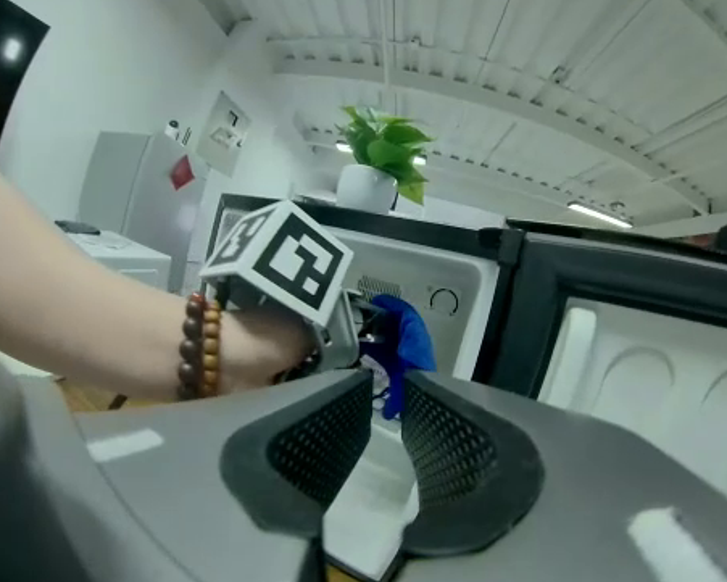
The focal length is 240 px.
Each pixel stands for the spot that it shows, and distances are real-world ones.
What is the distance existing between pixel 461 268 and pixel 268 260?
141 mm

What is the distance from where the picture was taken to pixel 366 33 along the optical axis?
1.316 m

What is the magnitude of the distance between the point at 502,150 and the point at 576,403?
11.170 ft

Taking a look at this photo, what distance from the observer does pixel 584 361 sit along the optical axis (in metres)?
0.089

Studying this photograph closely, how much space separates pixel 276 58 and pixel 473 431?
122.83 inches

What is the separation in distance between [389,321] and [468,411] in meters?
0.152

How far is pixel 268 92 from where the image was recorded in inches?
77.73

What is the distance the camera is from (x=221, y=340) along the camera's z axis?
136mm

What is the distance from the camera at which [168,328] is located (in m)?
0.124

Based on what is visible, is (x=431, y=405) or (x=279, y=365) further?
(x=279, y=365)

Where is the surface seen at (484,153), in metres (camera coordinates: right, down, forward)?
(1.620, -1.821, 2.695)

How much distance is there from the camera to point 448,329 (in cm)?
38.2

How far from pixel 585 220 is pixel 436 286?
4.212m

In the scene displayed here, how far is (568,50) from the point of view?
2.665 ft

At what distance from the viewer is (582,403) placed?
94 millimetres

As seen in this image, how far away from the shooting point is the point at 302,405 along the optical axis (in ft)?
0.264

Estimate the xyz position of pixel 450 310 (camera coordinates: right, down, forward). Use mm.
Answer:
(140, 34, 380)

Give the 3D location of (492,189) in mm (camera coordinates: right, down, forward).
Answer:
(2018, -1558, 3264)

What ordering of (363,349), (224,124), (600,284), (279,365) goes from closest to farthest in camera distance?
(600,284) → (279,365) → (363,349) → (224,124)

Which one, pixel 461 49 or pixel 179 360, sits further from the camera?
pixel 461 49

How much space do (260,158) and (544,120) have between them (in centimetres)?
294.2

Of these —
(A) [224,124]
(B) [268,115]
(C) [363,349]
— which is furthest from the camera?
(B) [268,115]

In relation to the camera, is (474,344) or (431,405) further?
(474,344)
